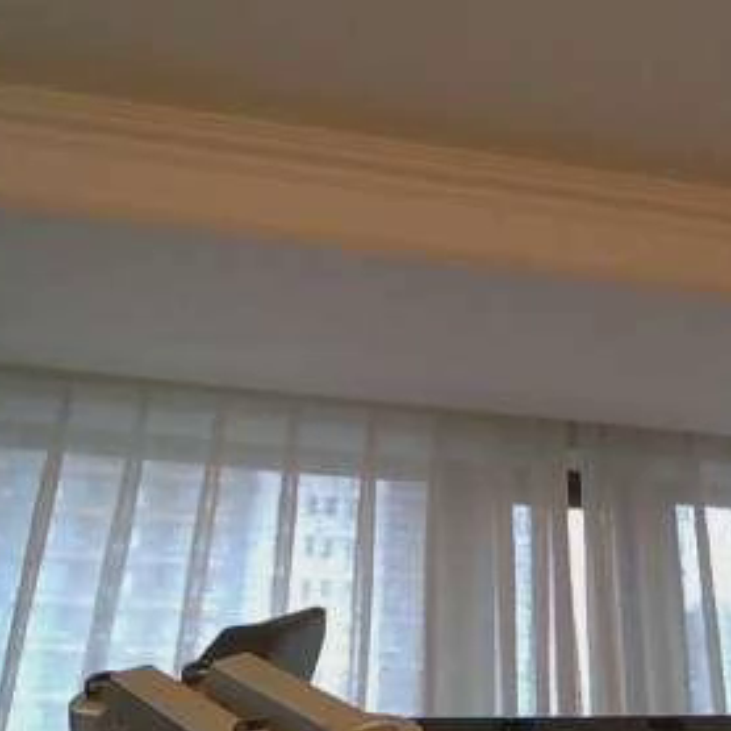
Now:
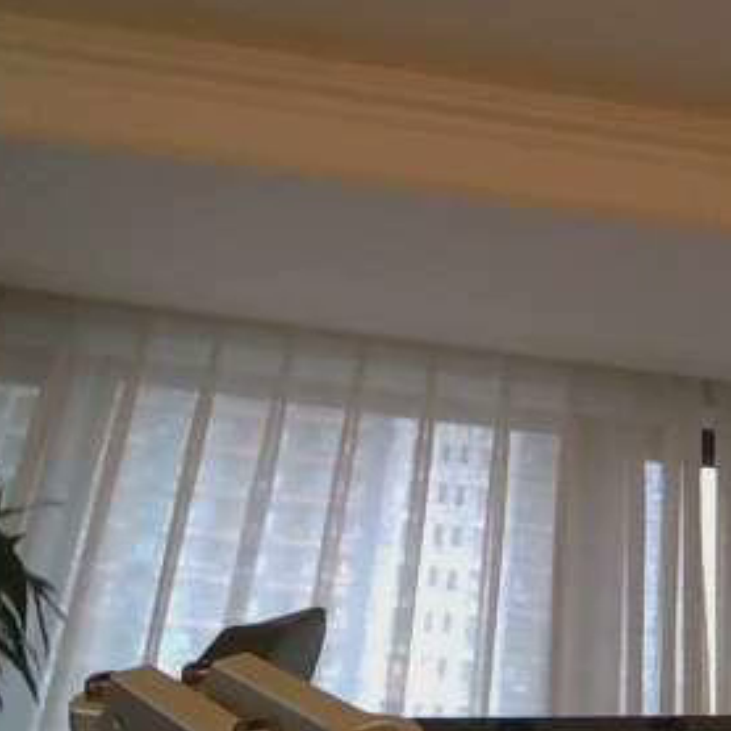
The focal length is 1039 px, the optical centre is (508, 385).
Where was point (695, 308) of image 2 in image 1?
[557, 352]
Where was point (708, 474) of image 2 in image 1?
[575, 515]
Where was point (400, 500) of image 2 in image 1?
[266, 555]
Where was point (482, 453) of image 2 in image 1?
[349, 504]
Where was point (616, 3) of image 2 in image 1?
[470, 54]
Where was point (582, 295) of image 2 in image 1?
[445, 342]
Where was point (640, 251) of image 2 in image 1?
[501, 296]
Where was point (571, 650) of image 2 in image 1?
[446, 700]
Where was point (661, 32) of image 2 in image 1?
[515, 83]
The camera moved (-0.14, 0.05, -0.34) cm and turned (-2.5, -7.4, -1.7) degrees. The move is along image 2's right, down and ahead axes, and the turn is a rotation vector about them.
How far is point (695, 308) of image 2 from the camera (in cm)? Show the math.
Same point in image 1: (557, 352)
Lens distortion: small
Corrected for the turn = (557, 352) rotated by (2.5, 7.4, 1.7) degrees = (695, 309)
Shift in y = 309 - 308 = 1 px, too small to triangulate
Depth by eye ≈ 220.3 cm
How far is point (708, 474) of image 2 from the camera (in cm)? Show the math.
Same point in image 1: (575, 515)
Lens distortion: small
Corrected for the turn = (575, 515) rotated by (2.5, 7.4, 1.7) degrees = (708, 475)
Shift in y = 475 - 474 = 1 px, too small to triangulate
Depth by eye ≈ 269.9 cm
